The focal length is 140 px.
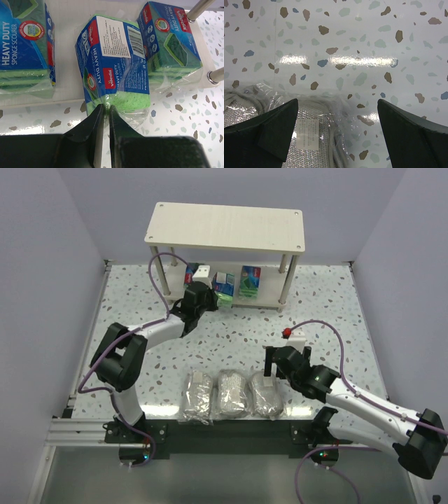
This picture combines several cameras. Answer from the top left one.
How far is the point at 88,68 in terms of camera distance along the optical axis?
0.16 metres

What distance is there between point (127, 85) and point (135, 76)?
0.01 meters

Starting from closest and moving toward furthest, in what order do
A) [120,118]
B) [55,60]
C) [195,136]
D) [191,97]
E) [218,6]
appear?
[120,118], [55,60], [195,136], [191,97], [218,6]

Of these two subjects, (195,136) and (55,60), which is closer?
(55,60)

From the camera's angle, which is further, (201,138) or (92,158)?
(201,138)

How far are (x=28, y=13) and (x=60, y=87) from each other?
98 mm

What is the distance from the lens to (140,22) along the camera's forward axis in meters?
0.23

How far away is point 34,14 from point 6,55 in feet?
0.19

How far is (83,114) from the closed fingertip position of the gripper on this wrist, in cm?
12.4

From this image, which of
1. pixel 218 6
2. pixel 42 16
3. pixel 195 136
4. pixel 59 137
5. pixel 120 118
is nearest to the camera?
pixel 59 137

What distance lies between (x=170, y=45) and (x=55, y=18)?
19.5 centimetres

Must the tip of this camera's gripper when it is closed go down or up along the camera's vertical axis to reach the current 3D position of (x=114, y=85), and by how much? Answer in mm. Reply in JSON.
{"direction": "up", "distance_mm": 24}

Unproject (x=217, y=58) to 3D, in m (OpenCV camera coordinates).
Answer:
(0.317, -0.083, 0.416)

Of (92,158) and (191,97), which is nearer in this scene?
(92,158)

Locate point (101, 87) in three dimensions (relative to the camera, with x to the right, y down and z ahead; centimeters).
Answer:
(-1.3, 0.2, 13.7)

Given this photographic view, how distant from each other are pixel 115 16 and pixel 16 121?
26.3 cm

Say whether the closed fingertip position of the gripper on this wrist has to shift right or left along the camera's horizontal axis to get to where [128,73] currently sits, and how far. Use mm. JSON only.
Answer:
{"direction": "right", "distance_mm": 23}

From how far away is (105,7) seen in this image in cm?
27.5

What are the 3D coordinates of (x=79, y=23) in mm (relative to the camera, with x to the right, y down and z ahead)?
(-61, -110, 243)

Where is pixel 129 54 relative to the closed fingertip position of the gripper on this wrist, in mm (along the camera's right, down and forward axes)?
(25, -59, 5)

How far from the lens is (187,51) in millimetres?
198

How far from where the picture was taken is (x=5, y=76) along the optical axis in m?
0.14

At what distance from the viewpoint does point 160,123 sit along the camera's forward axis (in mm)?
294

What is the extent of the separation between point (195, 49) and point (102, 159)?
23.8 cm

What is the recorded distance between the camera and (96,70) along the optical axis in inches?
5.60

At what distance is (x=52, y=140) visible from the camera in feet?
0.11

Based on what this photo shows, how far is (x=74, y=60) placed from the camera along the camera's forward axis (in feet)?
0.71
